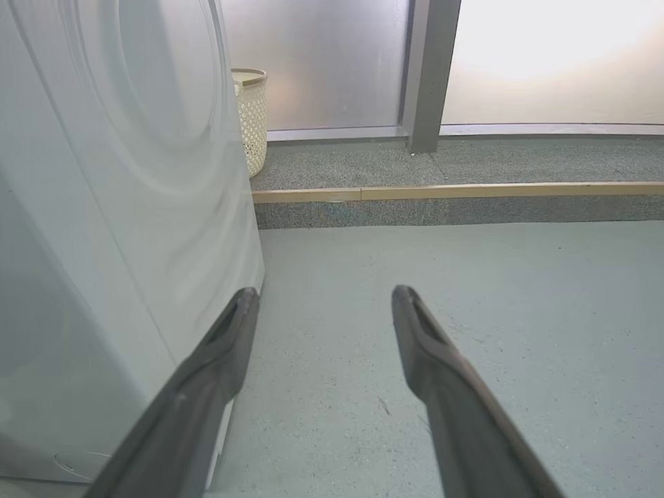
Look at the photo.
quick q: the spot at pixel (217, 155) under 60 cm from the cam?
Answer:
yes
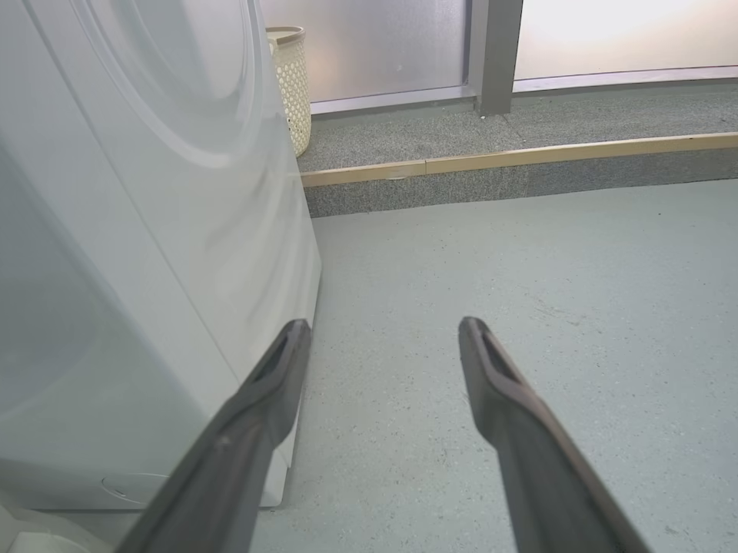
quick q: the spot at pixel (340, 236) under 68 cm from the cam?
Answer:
no
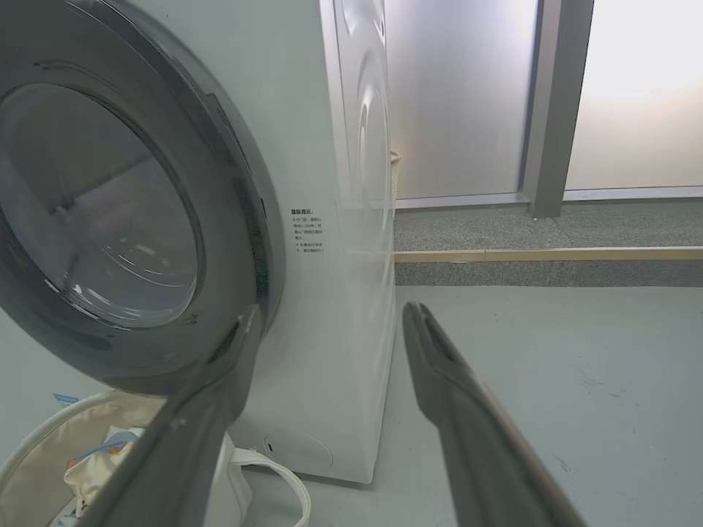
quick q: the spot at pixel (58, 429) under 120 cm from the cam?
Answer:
yes
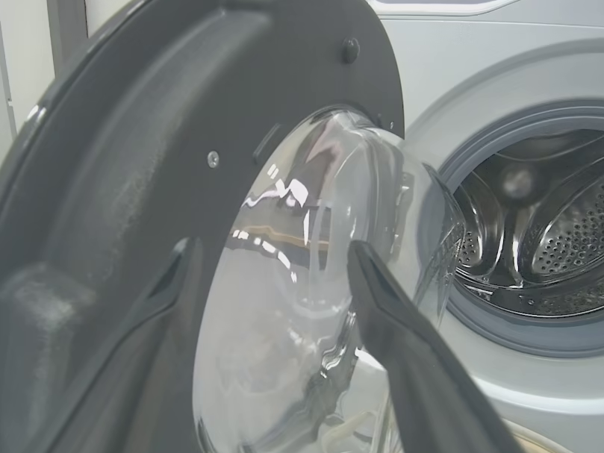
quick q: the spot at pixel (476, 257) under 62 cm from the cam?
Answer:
no
